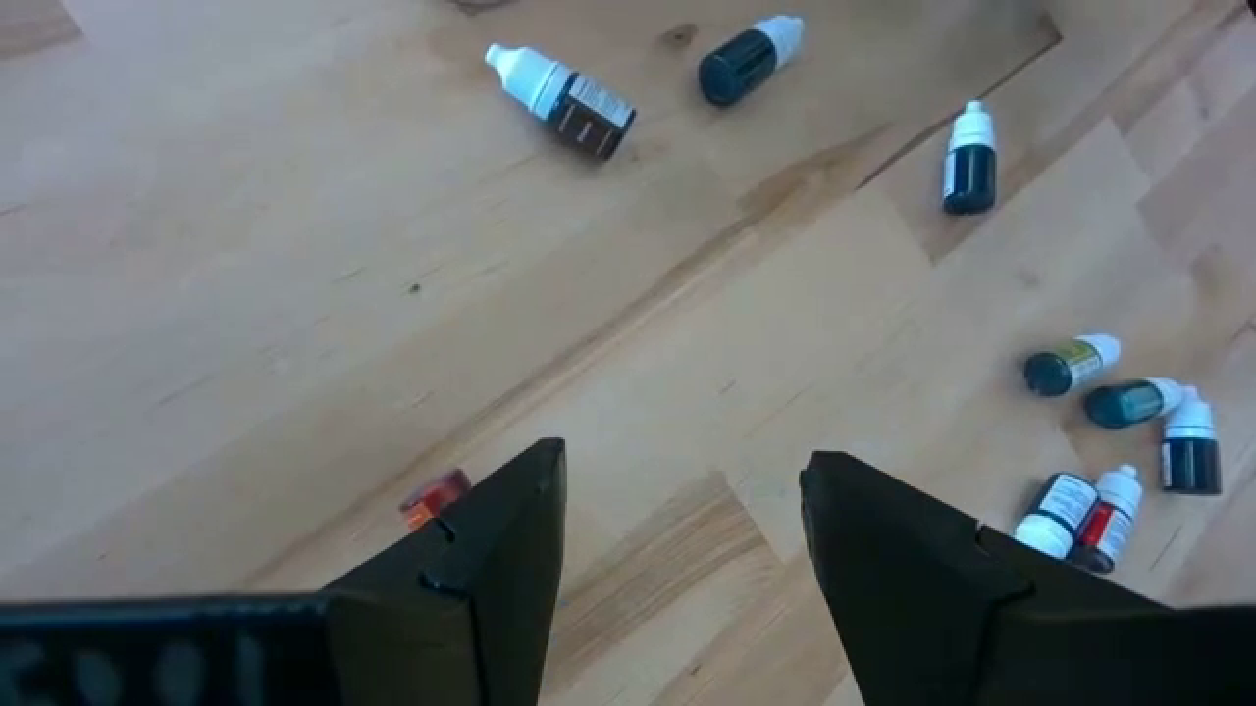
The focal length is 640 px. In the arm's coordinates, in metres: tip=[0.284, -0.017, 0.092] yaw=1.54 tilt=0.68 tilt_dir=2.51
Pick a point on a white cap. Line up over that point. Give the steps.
White cap: pixel (974, 124)
Going straight down, the gripper lands at: (542, 478)
Gap right in the picture ~ 0.171 m
Gap up in the picture ~ 0.143 m
Picture right, in the arm's axes = (cos(yaw), sin(yaw)) = (cos(1.54), sin(1.54)) = (0.031, 1.000)
Picture up, in the arm's axes = (-sin(yaw), cos(yaw)) = (-1.000, 0.031)
Move = gap right * picture right + gap up * picture up = 0.171 * (0.031, 1.000) + 0.143 * (-1.000, 0.031) = (-0.138, 0.175) m
New position = tip + move = (0.284, -0.017) + (-0.138, 0.175) = (0.146, 0.158) m
Distance to move = sqrt((-0.138)**2 + 0.175**2) = 0.223 m
Lined up to begin with (within 0.02 m)? 0.223 >= 0.02, so no
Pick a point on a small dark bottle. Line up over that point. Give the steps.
Small dark bottle: pixel (970, 179)
Going straight down, the gripper lands at: (542, 478)
Gap right in the picture ~ 0.163 m
Gap up in the picture ~ 0.117 m
Picture right, in the arm's axes = (cos(yaw), sin(yaw)) = (cos(1.54), sin(1.54)) = (0.031, 1.000)
Picture up, in the arm's axes = (-sin(yaw), cos(yaw)) = (-1.000, 0.031)
Move = gap right * picture right + gap up * picture up = 0.163 * (0.031, 1.000) + 0.117 * (-1.000, 0.031) = (-0.112, 0.167) m
New position = tip + move = (0.284, -0.017) + (-0.112, 0.167) = (0.172, 0.150) m
Distance to move = sqrt((-0.112)**2 + 0.167**2) = 0.201 m
Lined up to begin with (within 0.02 m)? 0.201 >= 0.02, so no
